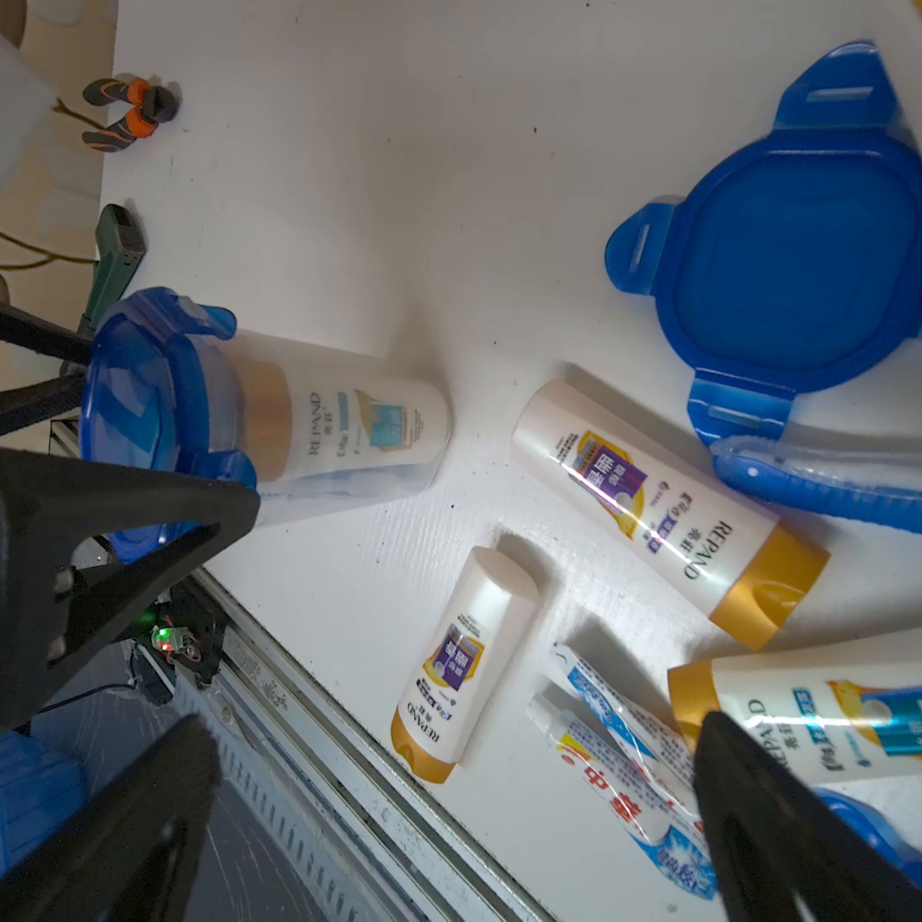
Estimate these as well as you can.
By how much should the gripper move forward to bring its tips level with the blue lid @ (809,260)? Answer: 4.7 in.
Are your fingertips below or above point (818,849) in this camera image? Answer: Above.
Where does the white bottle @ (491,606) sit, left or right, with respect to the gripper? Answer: Right.
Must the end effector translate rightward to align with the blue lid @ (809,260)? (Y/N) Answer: Y.
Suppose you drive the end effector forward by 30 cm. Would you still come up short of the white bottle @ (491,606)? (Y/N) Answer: N.
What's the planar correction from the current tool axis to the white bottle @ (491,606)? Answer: 0.8 in right, 3.0 in down.
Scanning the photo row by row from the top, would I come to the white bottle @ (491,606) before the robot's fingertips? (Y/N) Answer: Y.
